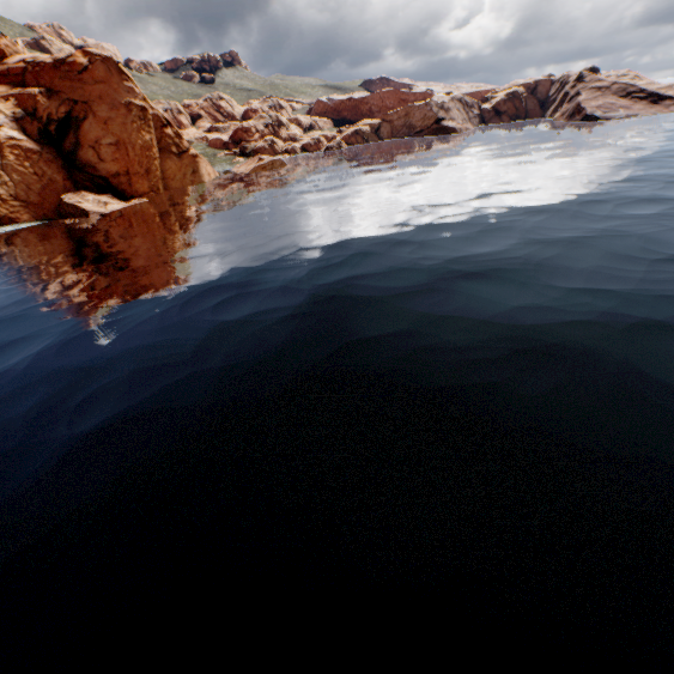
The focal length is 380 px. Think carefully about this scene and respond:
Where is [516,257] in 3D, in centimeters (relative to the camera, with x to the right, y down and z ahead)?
(1002, -443, 2186)

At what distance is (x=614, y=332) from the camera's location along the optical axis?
14657mm

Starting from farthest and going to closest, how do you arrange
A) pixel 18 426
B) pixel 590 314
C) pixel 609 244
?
pixel 609 244, pixel 590 314, pixel 18 426

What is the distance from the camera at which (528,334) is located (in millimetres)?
15054

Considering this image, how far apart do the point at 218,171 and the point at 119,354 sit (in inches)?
2858

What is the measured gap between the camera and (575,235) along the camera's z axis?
24.1 meters

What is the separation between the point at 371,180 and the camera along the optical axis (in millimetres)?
49532

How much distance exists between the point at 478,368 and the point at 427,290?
676cm

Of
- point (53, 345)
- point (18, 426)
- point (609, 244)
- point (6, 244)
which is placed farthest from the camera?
point (6, 244)

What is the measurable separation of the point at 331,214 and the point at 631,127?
65943 mm

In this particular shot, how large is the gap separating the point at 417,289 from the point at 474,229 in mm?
10816

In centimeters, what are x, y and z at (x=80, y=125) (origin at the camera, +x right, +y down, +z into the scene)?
(-3619, -2988, 5237)

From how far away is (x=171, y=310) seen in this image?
20.2 metres

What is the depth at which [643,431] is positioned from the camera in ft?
34.7

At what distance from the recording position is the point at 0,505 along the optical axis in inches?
399

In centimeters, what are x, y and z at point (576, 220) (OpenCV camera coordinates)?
(1619, -788, 2662)

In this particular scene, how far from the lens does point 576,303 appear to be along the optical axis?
16762 mm

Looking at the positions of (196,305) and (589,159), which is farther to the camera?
(589,159)

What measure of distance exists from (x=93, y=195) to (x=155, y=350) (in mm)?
46956

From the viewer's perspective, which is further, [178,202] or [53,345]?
[178,202]

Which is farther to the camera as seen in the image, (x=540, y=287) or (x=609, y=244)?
(x=609, y=244)

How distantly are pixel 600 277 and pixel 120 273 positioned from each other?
95.4 ft

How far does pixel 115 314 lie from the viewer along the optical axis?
2054 cm
